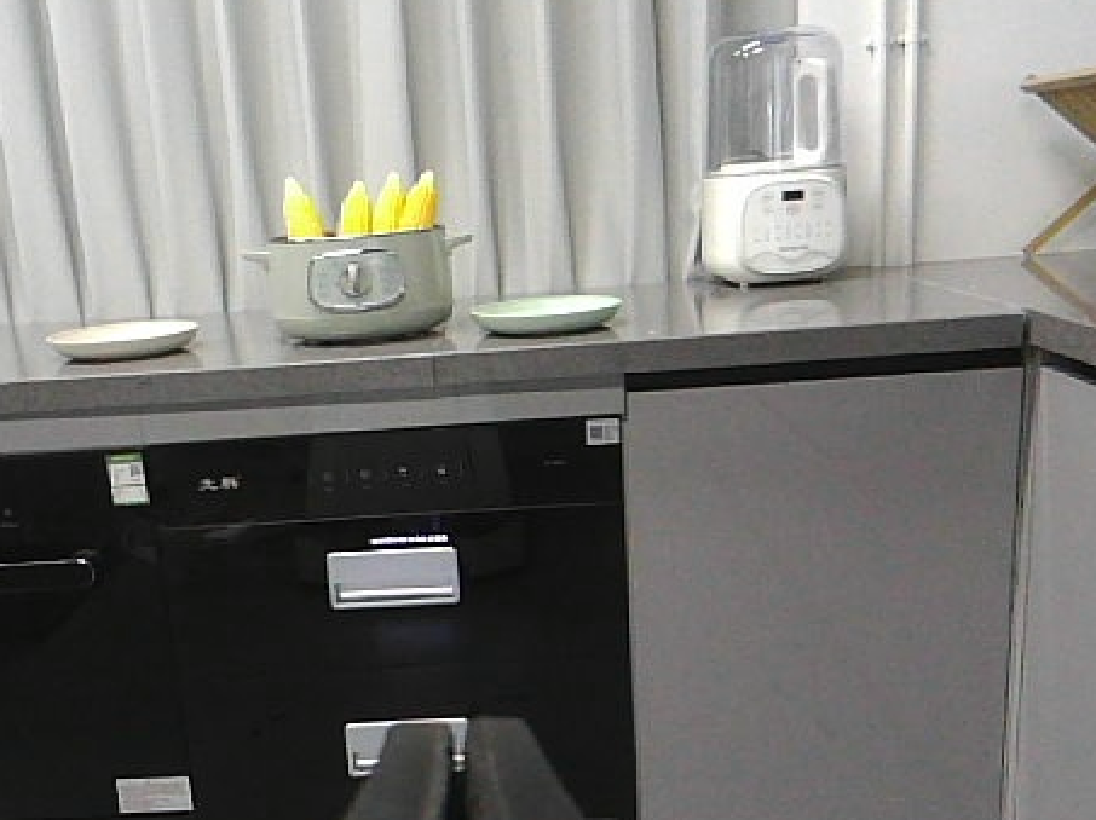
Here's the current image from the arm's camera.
Along its longest axis, how long is the white blender at [775, 185]? Around 37 cm long.
Need the closer of the pot at [339, 286] and the white blender at [775, 185] to the camera. Closer: the pot
